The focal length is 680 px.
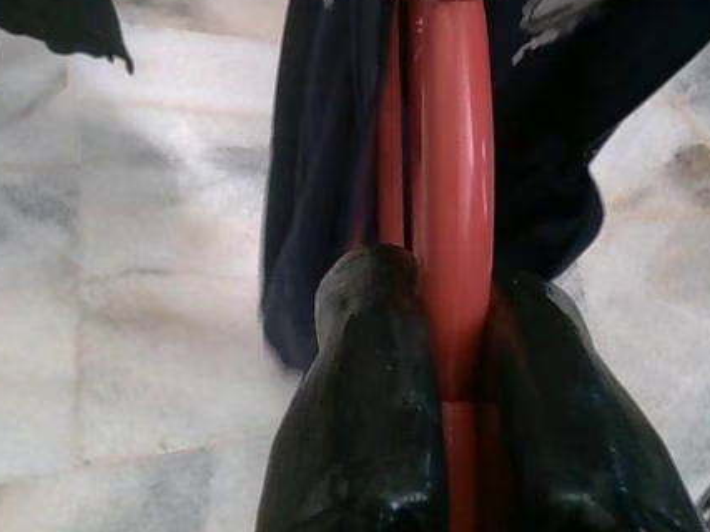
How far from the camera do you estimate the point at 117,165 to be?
2.655ft

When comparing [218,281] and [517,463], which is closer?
[517,463]

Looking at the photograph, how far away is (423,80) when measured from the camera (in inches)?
3.38

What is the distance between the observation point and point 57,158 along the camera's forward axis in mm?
803

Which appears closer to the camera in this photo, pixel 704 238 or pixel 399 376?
pixel 399 376

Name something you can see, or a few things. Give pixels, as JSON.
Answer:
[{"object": "red hanger", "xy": [453, 198]}]

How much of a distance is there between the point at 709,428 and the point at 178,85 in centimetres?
76.4

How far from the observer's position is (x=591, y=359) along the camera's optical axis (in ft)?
0.23

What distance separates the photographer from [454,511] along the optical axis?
0.08 m

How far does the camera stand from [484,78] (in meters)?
0.08

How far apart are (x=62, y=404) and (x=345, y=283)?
0.71m

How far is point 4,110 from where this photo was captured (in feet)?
2.68

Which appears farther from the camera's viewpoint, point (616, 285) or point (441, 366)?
point (616, 285)

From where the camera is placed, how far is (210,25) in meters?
0.87

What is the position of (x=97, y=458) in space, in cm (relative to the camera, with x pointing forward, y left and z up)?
(70.9, 26.2, -19.4)

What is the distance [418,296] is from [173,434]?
27.48 inches

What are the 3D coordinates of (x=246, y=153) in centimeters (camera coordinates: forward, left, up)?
(83.3, 13.4, 14.0)

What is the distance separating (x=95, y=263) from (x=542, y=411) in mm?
770
